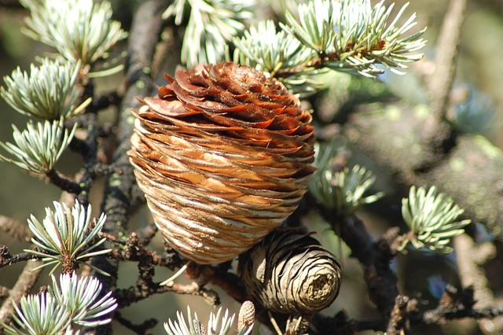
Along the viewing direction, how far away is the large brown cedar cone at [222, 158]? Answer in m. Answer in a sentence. From the viewpoint of this photo, the large brown cedar cone at [222, 158] is 0.241 meters away.
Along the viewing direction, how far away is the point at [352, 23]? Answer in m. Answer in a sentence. From the viewpoint of this photo, the point at [352, 23] is 0.270 meters away.
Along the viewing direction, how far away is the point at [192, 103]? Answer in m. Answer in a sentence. From the viewpoint of this photo, the point at [192, 103] is 0.245 meters away.
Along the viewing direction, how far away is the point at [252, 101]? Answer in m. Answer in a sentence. From the viewpoint of this photo, the point at [252, 101] is 0.252 meters away.
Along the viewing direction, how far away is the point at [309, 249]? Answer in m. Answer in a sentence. From the viewpoint of this photo, the point at [309, 249] is 0.256 meters away.
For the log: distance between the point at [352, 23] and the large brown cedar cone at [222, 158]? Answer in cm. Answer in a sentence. The segment joining the point at [352, 23] and the large brown cedar cone at [222, 158] has a length of 7.0 centimeters.
